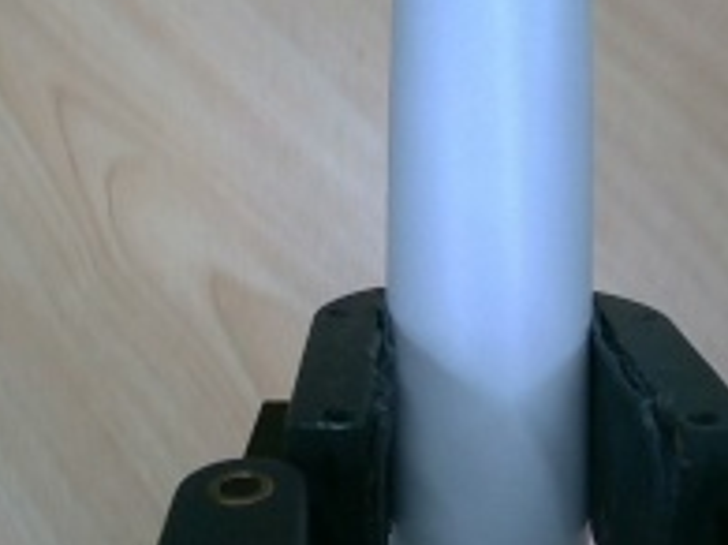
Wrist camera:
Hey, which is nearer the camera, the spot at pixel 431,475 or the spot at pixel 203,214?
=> spot at pixel 431,475
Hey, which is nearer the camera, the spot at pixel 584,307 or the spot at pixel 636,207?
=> spot at pixel 584,307
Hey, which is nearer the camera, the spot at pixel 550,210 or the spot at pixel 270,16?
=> spot at pixel 550,210
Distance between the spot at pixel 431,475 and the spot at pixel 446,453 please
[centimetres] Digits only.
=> 0.3
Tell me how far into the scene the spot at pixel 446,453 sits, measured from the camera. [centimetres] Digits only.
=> 8.9
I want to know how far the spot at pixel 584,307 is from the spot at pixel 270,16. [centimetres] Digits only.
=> 15.2
